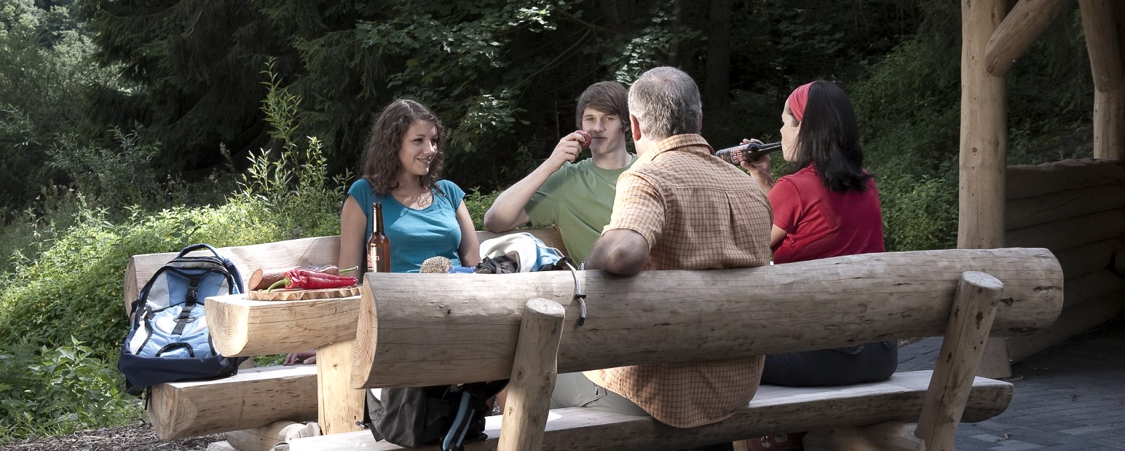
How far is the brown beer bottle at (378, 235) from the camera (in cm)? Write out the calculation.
Endpoints: (378, 202), (378, 272)
Real size ≈ 27.2 cm
Size in the image = 272 - 202 = 70 px
Focal length ≈ 1030 px
Distance = focal length · real size / size in the image = 1030 · 27.2 / 70 = 400.2 cm
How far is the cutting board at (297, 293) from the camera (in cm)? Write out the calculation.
Endpoints: (248, 295), (360, 292)
Real size ≈ 35.3 cm
Size in the image = √((360 - 248)² + (295 - 292)²) = 112 px
Distance = focal length · real size / size in the image = 1030 · 35.3 / 112 = 324.6 cm
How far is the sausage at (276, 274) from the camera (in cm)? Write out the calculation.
Endpoints: (246, 283), (335, 266)
Real size ≈ 29.0 cm
Size in the image = √((335 - 246)² + (283 - 266)²) = 91 px
Distance = focal length · real size / size in the image = 1030 · 29.0 / 91 = 328.2 cm
